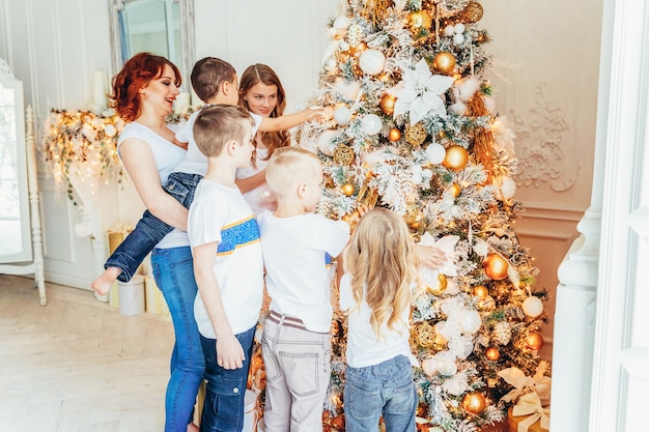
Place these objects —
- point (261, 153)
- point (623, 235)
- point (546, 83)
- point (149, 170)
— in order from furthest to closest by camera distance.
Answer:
point (546, 83) → point (261, 153) → point (149, 170) → point (623, 235)

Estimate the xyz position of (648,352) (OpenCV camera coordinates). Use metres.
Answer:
(0.77, 0.32, 1.41)

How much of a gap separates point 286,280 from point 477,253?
0.73 metres

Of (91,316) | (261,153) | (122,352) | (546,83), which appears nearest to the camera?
(261,153)

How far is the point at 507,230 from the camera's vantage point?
2.31 meters

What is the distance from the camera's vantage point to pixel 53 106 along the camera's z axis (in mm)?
4863

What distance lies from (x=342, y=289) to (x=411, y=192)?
0.45 metres

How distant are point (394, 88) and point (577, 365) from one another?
107cm

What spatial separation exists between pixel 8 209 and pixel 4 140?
1.75 feet

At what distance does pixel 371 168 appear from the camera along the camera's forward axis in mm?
2115

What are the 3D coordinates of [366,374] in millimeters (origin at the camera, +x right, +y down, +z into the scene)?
(129, 486, 1822)

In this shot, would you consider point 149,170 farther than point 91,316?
No

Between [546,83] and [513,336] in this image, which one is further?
[546,83]

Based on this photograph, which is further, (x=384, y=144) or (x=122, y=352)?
(x=122, y=352)

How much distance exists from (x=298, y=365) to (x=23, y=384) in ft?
6.59

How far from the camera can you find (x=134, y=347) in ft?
12.0

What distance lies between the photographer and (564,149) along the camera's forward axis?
2953mm

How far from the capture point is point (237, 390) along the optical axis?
194 cm

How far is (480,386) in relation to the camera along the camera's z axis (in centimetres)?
226

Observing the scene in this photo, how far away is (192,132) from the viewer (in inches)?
80.4

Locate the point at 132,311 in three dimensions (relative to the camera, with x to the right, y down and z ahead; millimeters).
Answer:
(-1390, 689, 4301)

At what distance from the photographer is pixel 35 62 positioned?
4.95 metres

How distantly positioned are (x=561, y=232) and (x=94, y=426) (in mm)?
2416
